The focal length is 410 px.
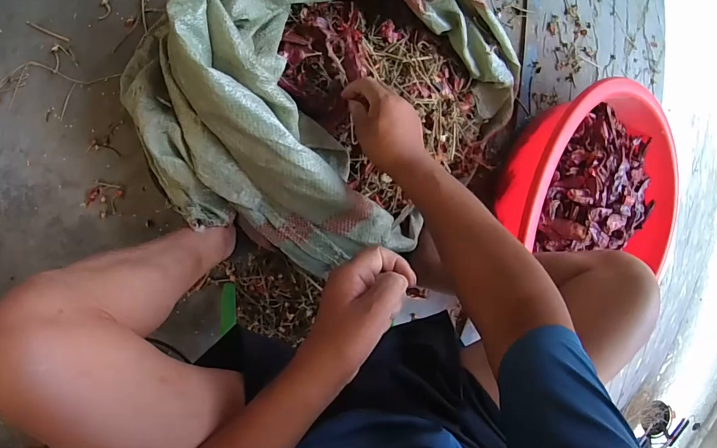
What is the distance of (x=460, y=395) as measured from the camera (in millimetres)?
445

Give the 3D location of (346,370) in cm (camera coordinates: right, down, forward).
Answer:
(-0.7, 11.7, 31.0)

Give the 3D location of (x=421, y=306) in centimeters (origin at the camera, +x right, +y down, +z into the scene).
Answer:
(14.7, 18.2, 90.0)

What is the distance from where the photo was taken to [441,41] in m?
0.670

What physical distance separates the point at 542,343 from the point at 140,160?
2.084 feet

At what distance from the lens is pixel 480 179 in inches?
32.10

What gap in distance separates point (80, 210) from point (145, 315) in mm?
363

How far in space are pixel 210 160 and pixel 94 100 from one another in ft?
0.931

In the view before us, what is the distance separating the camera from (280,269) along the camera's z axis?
2.379 feet

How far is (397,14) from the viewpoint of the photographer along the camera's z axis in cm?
63.5

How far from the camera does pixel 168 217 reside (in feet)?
2.146

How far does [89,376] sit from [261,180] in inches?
12.44

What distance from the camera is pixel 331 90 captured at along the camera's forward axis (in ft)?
1.812

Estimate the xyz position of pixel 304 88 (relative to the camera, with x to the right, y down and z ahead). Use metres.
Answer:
(-0.074, -0.207, 0.586)

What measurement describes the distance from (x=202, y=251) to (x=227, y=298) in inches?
8.47

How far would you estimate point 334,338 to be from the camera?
0.311 metres

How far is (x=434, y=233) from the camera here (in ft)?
1.474

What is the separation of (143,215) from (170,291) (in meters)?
0.281

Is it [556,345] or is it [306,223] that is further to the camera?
[306,223]
